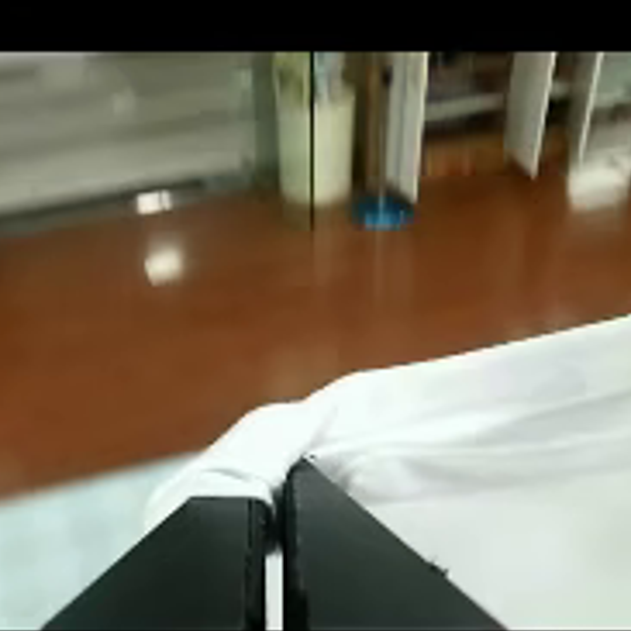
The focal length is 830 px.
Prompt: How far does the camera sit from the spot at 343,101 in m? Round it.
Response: The spot at 343,101 sits about 2.1m away.

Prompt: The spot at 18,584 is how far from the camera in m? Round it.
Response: The depth is 0.8m.

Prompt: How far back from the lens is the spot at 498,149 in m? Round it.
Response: I'd estimate 2.4m.

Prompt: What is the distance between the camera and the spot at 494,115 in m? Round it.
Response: Estimated at 2.4m.

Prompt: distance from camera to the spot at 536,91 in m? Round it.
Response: About 2.2m from the camera.

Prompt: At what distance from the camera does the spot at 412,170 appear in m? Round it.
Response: Roughly 2.1m.

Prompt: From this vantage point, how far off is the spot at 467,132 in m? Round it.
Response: Maybe 2.4m.

